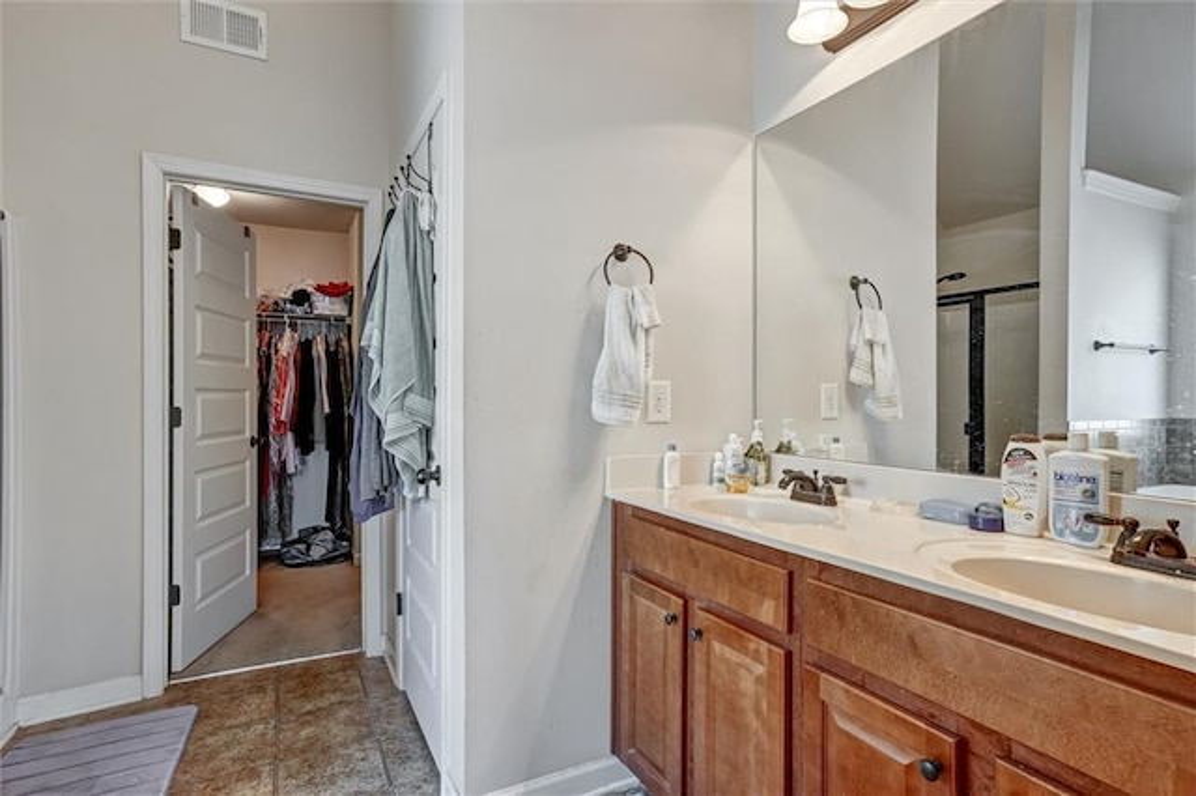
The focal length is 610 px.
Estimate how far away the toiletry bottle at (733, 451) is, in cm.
192.2
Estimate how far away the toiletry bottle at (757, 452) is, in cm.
200.4
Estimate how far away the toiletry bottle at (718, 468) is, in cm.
195.6
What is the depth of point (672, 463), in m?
1.90
